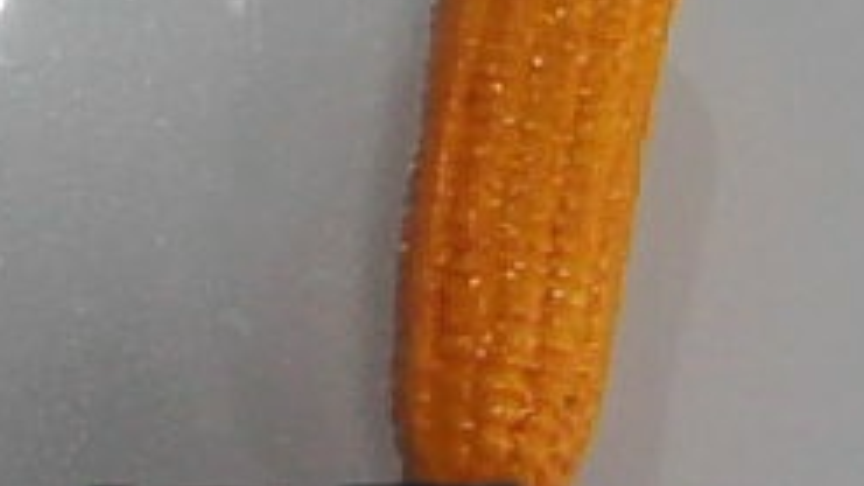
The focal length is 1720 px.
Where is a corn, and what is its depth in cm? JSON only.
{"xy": [550, 29], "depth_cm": 31.8}
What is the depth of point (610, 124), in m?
0.314
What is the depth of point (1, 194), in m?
0.351
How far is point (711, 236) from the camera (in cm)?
34.4
